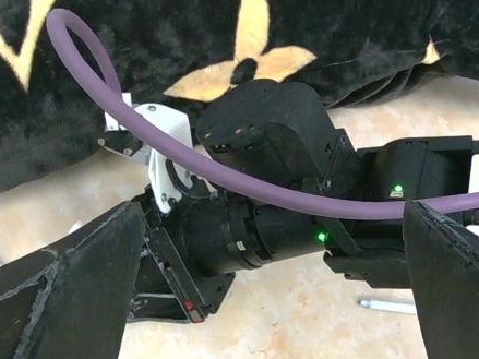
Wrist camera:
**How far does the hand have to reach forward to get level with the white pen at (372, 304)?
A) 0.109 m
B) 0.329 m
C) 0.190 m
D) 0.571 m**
A)

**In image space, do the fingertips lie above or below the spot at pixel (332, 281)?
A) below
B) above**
B)

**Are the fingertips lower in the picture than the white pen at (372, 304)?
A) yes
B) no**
B)

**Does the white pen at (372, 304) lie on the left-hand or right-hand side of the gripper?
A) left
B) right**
B)

